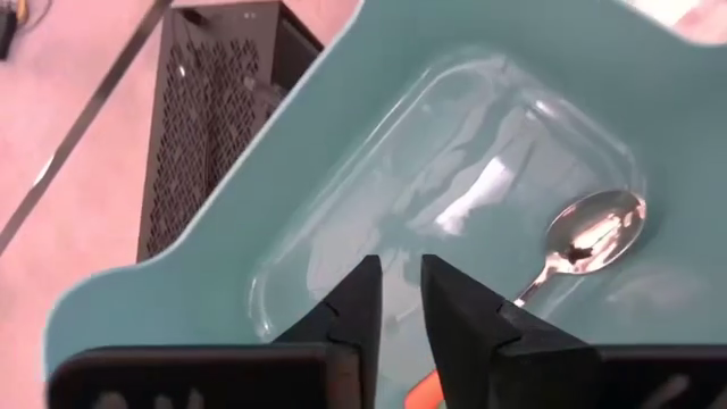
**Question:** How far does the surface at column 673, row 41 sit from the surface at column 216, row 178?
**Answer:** 59 centimeters.

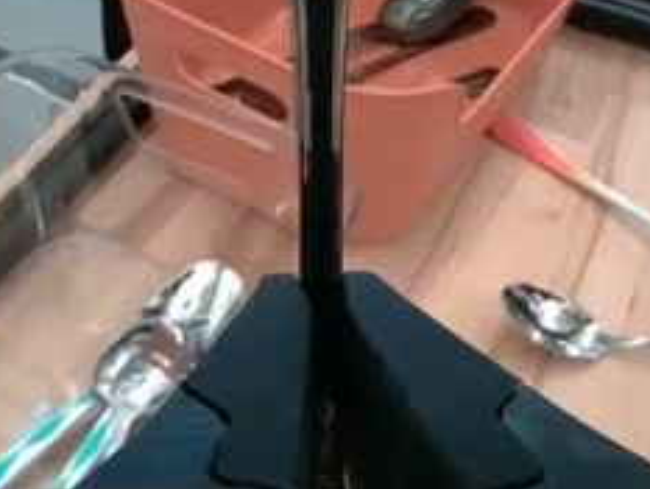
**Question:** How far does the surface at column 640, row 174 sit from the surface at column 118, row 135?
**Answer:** 29 centimeters.

